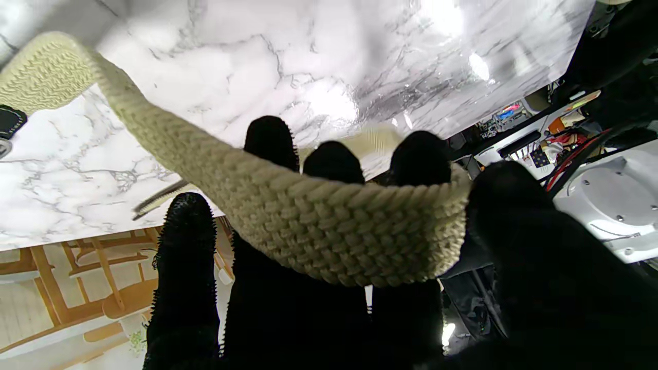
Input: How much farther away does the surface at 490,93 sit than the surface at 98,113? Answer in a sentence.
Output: It's 32.8 centimeters deeper.
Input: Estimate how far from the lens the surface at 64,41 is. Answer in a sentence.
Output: I'd estimate 14.1 centimeters.
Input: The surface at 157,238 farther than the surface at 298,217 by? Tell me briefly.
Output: 62.3 centimeters more distance.
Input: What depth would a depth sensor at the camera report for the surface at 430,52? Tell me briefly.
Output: About 31.3 centimeters from the camera.
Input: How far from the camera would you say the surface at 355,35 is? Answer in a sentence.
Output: The camera is 24.0 centimeters from the surface at 355,35.
